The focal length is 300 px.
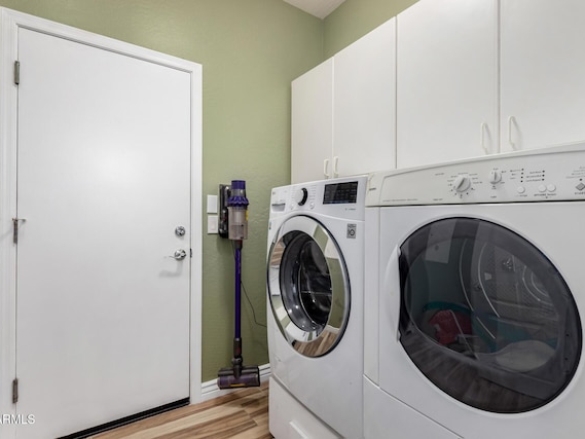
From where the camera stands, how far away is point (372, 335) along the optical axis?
1016 mm

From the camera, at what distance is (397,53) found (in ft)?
4.51

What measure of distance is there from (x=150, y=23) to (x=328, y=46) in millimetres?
1320

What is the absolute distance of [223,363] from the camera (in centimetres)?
199

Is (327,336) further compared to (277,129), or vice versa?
(277,129)

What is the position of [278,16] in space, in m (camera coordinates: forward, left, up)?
(2.18, 0.11, 1.49)

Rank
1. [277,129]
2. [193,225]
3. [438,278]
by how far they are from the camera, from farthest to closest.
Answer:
[277,129] → [193,225] → [438,278]

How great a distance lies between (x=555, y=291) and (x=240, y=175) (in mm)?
1751

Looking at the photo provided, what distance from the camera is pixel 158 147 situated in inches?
68.6

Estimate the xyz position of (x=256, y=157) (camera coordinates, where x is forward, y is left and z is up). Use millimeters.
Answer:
(2116, 256, 439)

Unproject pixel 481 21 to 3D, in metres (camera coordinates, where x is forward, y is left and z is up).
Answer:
(1.07, -0.68, 0.71)

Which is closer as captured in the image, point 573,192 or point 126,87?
point 573,192

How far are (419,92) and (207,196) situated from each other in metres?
1.34

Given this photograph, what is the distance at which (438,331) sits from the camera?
868 millimetres

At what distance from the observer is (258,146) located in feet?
6.96

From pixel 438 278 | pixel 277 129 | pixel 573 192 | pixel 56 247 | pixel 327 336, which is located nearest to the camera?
pixel 573 192

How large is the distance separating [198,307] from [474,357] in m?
1.54

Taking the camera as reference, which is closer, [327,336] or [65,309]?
[327,336]

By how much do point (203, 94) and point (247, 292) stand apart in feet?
4.43

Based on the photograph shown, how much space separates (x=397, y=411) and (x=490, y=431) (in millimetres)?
277

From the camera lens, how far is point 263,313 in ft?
7.12

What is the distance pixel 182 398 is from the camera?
182cm

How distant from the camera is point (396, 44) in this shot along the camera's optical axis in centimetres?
138
